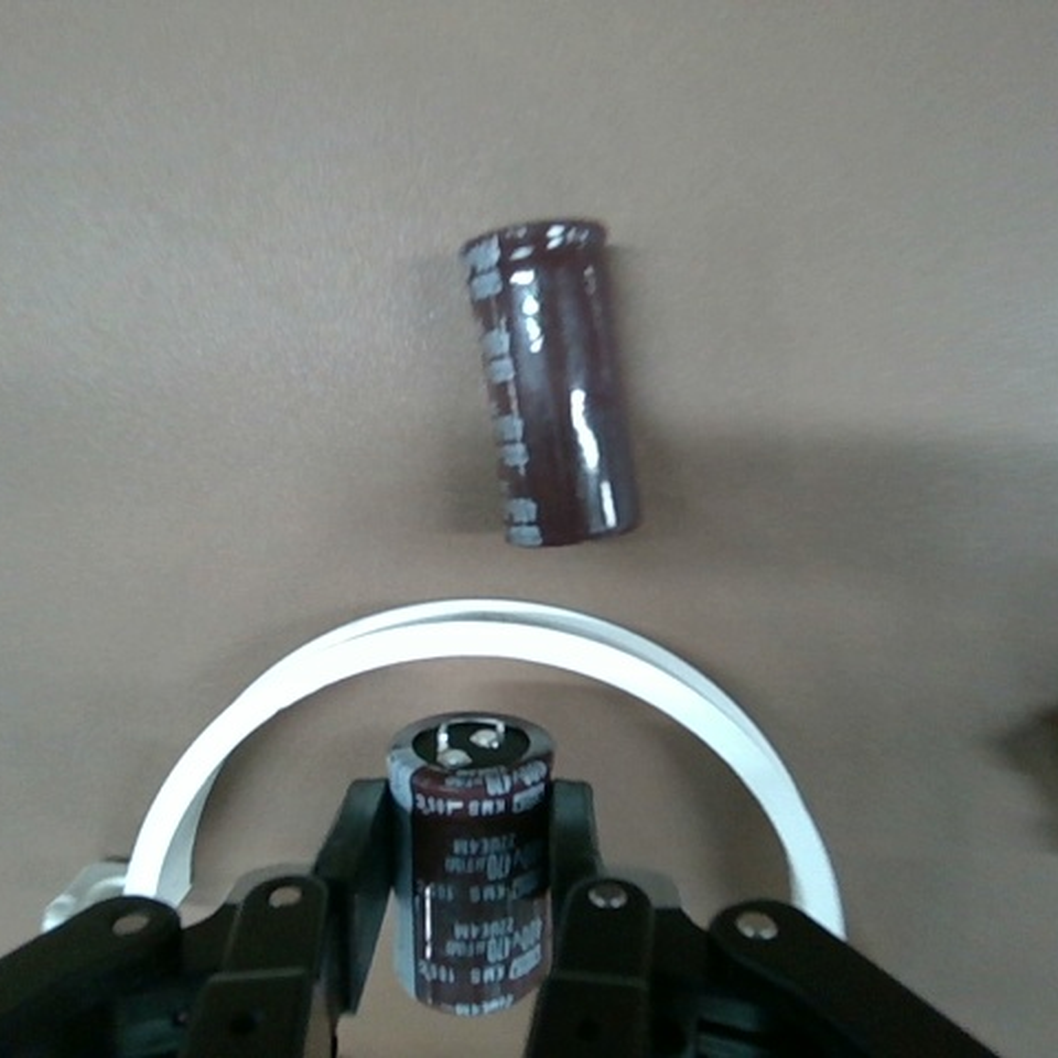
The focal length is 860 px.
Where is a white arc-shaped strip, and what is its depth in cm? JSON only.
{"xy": [470, 640], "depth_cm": 17.7}
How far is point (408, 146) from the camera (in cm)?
18.3
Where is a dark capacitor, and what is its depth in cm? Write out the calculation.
Location: (470, 882)
Opposite edges: (470, 713), (470, 1015)
Apparent span = 1015 - 713 = 302 px
Physical span ≈ 5.4 cm
Depth = focal length × physical span / apparent span = 860 × 5.4 / 302 = 15.4 cm
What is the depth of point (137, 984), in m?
0.10
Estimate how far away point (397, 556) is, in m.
0.20
